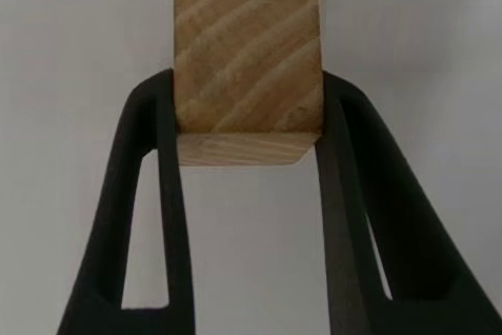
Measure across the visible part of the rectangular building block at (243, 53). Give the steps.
Physical size ≈ 2.4 cm
Edges: (174, 53), (321, 53)
Apparent size = 321 − 174 = 147 px
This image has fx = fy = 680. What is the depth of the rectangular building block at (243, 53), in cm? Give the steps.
Distance from the camera = focal length × physical size ÷ apparent size = 680 × 2.4 ÷ 147 = 11.1 cm
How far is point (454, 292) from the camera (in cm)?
8.2
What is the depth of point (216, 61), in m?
0.11
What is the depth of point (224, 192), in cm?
17.2
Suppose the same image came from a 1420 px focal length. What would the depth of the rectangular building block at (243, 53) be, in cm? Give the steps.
Distance from the camera = focal length × physical size ÷ apparent size = 1420 × 2.4 ÷ 147 = 23.2 cm
